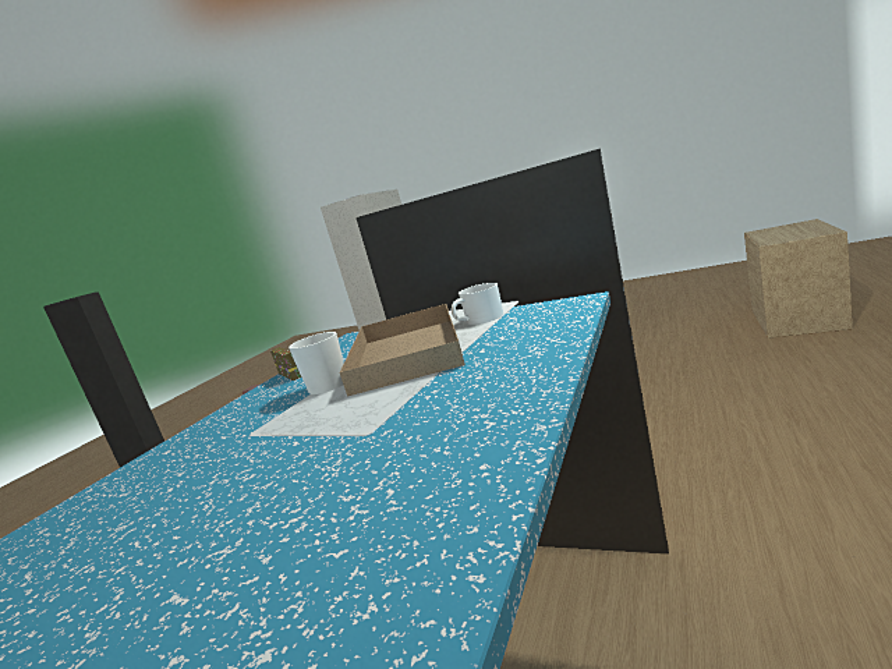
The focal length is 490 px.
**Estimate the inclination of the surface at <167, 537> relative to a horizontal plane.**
Approx. 0 degrees.

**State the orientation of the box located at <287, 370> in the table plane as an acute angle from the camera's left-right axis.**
Approx. 55 degrees.

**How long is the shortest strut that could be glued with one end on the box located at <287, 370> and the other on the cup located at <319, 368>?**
Approx. 10.1 cm.

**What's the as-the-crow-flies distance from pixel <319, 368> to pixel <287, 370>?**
Approx. 19.7 cm.

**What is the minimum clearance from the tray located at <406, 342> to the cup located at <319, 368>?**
Approx. 0.9 cm.

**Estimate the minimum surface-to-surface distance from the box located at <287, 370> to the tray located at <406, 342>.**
Approx. 13.3 cm.

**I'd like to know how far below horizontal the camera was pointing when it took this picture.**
Approx. 14 degrees.

